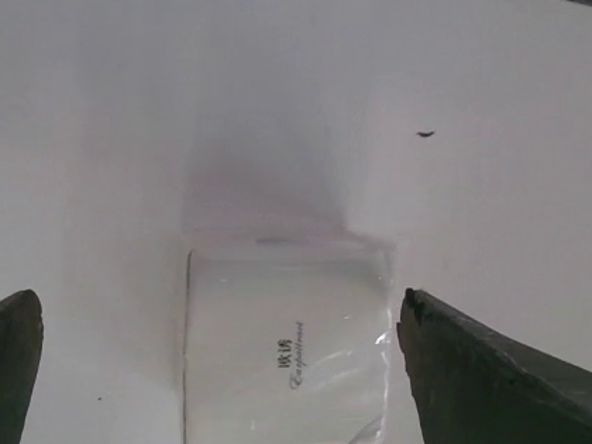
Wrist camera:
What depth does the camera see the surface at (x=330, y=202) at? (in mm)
approximately 202 millimetres

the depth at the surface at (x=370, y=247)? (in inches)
approximately 8.1 inches

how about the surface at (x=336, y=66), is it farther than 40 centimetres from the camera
nope

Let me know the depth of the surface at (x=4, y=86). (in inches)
approximately 7.0 inches

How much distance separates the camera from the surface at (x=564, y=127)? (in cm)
approximately 21.8 centimetres

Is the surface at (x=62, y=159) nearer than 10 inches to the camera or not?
yep

